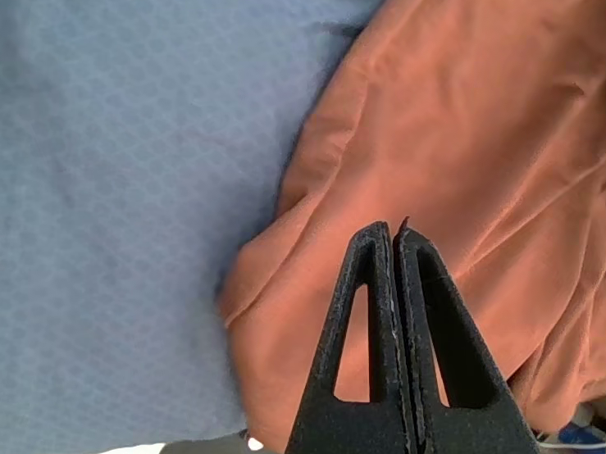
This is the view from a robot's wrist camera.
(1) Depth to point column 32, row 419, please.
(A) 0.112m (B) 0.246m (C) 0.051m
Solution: B
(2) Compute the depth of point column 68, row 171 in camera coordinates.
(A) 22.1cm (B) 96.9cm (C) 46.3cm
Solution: A
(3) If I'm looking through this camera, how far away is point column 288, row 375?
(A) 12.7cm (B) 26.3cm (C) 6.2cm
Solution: B
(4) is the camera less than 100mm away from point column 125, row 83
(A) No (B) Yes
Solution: A
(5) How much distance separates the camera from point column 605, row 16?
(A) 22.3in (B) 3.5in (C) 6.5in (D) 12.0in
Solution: D
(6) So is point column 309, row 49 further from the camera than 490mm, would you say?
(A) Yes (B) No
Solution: B
